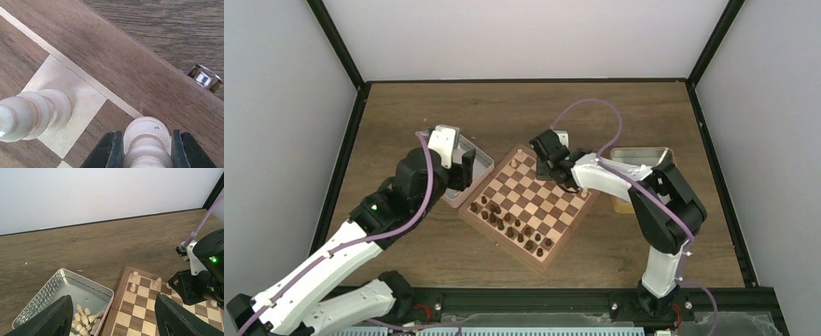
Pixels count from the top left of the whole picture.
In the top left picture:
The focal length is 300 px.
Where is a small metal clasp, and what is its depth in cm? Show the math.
Pixel: (205, 77)
Edges: (192, 68), (218, 87)
Size in pixels = √((218 - 192)² + (87 - 68)²) = 32 px
Real size ≈ 1.4 cm
Depth = focal length × real size / size in pixels = 300 × 1.4 / 32 = 13.1 cm
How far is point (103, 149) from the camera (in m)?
0.077
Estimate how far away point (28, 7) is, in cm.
12.8
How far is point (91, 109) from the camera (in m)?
0.120
